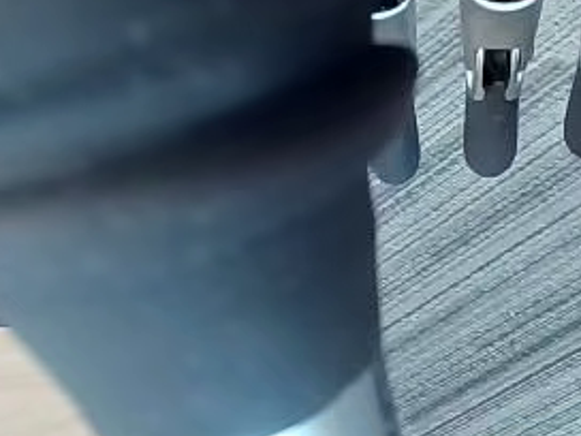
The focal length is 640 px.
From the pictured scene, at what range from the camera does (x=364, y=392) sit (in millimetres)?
61

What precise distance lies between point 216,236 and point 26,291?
0.015 meters

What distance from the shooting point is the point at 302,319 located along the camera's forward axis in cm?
5.3

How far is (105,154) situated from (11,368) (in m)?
0.524

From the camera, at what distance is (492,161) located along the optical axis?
0.690 ft

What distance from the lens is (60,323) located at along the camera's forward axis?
0.052 meters

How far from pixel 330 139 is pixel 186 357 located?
0.020 metres

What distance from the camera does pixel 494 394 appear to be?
594 mm

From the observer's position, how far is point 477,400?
603mm

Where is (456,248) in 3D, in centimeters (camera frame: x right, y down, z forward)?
(16.3, 2.9, 63.3)

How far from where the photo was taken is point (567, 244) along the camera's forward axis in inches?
22.63

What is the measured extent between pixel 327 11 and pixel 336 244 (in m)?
0.017

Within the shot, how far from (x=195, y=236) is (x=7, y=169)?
0.012m

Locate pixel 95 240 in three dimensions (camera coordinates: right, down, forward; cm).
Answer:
(-1.3, 0.2, 4.8)

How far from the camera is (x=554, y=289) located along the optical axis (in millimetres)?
576

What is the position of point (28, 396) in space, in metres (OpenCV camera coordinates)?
(-0.191, 0.134, 0.512)

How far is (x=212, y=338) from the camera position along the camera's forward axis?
0.051 m

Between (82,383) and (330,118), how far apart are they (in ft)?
0.097
